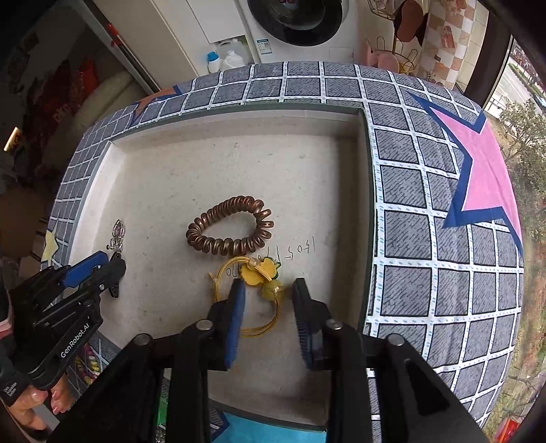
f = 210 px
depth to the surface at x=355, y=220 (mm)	131
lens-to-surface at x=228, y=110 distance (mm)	152
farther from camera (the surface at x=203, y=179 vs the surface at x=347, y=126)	surface at x=203, y=179
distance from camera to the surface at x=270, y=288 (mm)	124
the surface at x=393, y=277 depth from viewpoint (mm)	119
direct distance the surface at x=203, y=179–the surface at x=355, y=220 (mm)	125
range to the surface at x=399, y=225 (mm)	126
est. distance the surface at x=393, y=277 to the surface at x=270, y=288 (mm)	82
